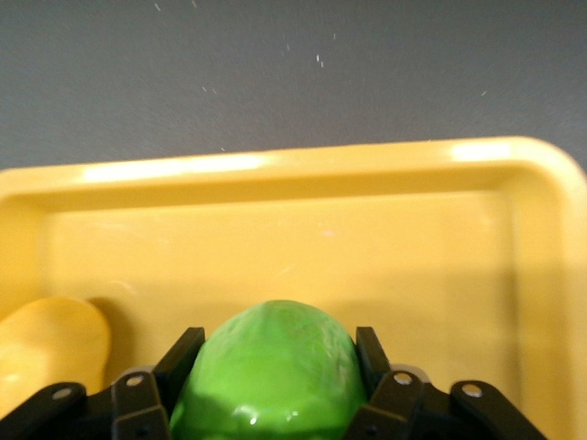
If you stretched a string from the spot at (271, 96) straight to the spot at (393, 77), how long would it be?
7.2 cm
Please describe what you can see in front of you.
A shiny, rounded green object sits between the two black fingers of my gripper, over a yellow tray. A smooth, rounded yellow object is at the left of the tray. Beyond the tray is a plain dark grey surface with a few pale specks.
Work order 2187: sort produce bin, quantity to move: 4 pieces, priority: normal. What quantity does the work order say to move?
4 pieces
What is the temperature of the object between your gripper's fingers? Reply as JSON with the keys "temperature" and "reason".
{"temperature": null, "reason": "I can't tell the object's temperature from a photo."}
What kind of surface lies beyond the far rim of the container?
A plain dark grey surface
